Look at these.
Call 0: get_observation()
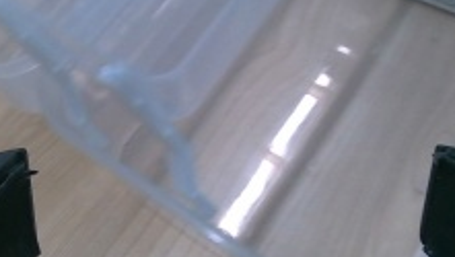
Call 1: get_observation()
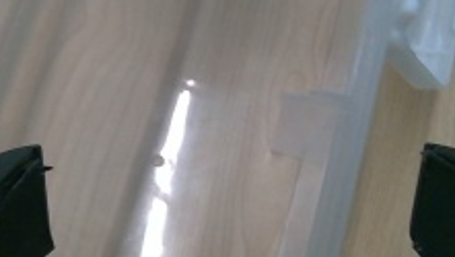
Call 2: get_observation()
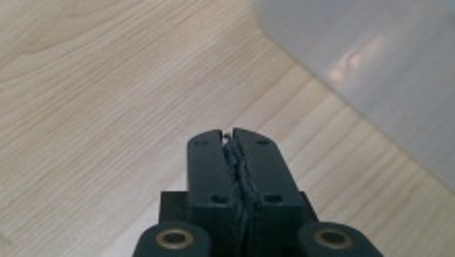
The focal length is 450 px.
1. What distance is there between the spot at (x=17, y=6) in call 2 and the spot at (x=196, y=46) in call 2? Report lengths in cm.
roughly 10.0 cm
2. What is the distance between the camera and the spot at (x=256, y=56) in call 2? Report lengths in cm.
roughly 21.6 cm
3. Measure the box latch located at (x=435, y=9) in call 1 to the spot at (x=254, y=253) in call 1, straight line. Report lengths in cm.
roughly 12.8 cm
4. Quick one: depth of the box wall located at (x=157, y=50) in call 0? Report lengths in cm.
roughly 31.5 cm
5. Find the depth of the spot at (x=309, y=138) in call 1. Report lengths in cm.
roughly 22.5 cm
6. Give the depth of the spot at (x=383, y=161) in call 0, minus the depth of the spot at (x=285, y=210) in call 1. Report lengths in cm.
5.2 cm
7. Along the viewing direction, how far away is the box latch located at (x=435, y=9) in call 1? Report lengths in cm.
roughly 17.9 cm
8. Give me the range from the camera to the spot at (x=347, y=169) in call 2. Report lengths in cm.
roughly 19.7 cm
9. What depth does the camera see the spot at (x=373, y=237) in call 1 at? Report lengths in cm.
roughly 21.2 cm
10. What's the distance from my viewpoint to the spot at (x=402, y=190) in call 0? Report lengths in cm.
roughly 26.1 cm
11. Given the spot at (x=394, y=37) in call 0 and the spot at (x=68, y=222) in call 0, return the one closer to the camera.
the spot at (x=68, y=222) in call 0
